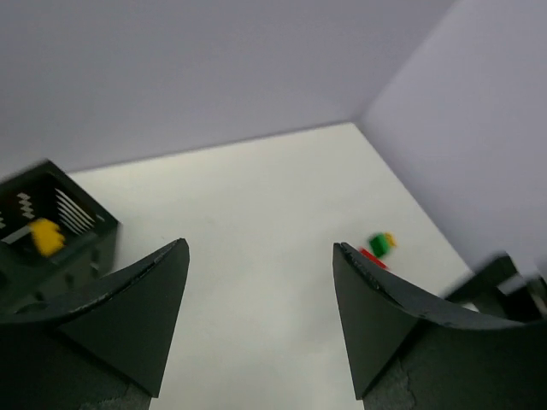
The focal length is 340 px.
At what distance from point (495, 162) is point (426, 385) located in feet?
2.618

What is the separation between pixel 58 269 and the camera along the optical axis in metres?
0.305

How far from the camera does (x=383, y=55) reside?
0.709 m

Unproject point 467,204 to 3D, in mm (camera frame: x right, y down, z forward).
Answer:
(455, -6, 776)

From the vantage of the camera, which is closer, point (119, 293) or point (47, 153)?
point (119, 293)

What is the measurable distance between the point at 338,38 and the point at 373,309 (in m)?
0.589

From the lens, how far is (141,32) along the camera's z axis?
0.375 metres

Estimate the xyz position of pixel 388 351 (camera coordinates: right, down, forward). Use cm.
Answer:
(2.8, 3.5, 8.1)

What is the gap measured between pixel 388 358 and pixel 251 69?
1.693ft

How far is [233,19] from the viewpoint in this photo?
427 mm

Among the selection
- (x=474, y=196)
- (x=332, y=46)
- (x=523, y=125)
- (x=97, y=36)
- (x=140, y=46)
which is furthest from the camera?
(x=474, y=196)

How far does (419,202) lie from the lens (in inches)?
34.01

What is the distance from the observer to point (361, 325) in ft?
0.341

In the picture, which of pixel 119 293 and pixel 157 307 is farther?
pixel 157 307

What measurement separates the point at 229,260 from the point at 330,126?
48.5 centimetres

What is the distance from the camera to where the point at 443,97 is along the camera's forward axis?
0.754m

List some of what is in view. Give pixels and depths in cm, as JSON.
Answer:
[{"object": "black container", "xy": [59, 218], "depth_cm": 40.2}, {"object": "yellow brick", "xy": [45, 236], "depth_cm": 37.9}]

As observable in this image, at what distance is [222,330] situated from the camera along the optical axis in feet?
1.514
